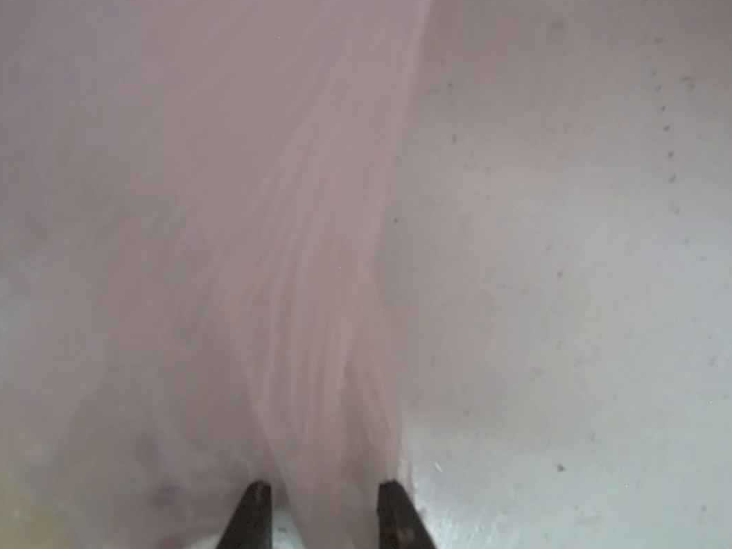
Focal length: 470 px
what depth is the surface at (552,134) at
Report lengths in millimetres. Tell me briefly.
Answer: The surface at (552,134) is at a depth of 96 millimetres.
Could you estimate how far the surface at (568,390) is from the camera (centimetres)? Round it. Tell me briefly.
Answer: Relative to the camera, the surface at (568,390) sits at a depth of 11 centimetres.
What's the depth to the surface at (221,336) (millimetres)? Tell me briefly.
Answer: In camera coordinates, the surface at (221,336) has a depth of 88 millimetres.
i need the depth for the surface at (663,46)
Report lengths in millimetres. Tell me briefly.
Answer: From the viewpoint of this photo, the surface at (663,46) is 97 millimetres away.
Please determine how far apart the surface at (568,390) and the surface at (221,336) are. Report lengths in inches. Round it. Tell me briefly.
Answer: The surface at (568,390) and the surface at (221,336) sit about 3 inches from each other.
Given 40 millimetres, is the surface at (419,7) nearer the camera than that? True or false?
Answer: false
